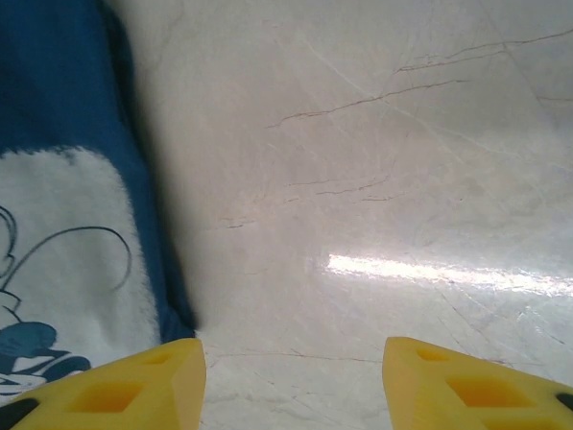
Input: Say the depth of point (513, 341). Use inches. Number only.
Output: 5.6
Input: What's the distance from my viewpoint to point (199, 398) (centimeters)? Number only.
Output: 8.9
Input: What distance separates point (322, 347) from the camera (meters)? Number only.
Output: 0.193
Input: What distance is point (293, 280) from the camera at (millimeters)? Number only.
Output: 181
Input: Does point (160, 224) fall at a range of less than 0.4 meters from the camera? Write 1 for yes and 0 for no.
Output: 1
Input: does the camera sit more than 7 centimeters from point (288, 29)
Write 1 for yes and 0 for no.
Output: 1
